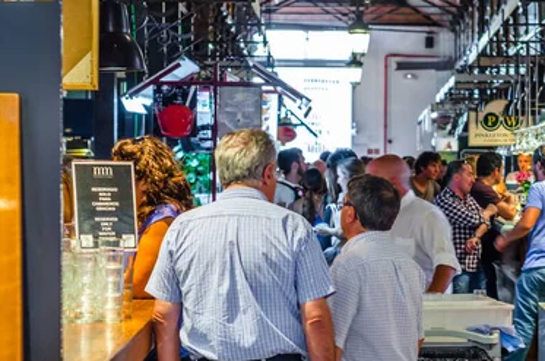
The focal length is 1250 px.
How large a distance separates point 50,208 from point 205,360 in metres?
1.41

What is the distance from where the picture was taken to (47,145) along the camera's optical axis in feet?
8.66

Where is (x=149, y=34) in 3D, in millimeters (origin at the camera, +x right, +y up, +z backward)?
(-1259, 1502, -12980)

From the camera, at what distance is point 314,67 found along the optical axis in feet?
105

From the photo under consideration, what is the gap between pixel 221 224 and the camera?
3.91 meters

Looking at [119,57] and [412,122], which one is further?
[412,122]

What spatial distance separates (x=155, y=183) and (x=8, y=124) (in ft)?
7.01

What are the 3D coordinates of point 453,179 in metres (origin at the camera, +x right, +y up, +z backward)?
(1.45, 0.01, -9.98)

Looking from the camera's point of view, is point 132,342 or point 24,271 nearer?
point 24,271

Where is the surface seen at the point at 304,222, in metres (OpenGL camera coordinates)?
(0.10, -0.13, -3.94)

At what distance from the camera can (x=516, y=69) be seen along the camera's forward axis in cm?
1705

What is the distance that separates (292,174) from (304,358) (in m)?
9.05

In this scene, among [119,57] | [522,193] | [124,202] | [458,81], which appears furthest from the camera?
[458,81]

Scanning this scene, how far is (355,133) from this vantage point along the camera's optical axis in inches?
1343

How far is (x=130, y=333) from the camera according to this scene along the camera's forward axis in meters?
3.45

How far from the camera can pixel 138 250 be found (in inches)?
178

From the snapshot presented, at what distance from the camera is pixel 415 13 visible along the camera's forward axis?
33.2 meters

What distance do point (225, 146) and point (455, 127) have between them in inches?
853

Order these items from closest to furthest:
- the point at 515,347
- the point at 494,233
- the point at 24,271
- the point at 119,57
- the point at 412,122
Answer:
1. the point at 24,271
2. the point at 515,347
3. the point at 119,57
4. the point at 494,233
5. the point at 412,122

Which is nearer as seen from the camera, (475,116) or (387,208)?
(387,208)

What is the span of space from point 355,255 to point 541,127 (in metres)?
8.89

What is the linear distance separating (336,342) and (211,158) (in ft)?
21.3

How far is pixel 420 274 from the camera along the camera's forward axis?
4795 millimetres
